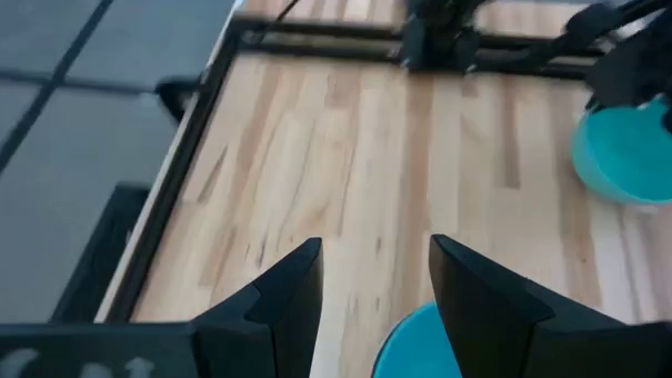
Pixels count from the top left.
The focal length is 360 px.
Report the depth value at the surface at x=83, y=310.
about 29.4 inches

the depth at the surface at x=428, y=6?
about 21.0 inches

What's the depth of the surface at x=196, y=109 in this frame?
about 23.3 inches

Tell me whether the surface at x=99, y=23 is closer to the camera than the surface at x=210, y=131.
no

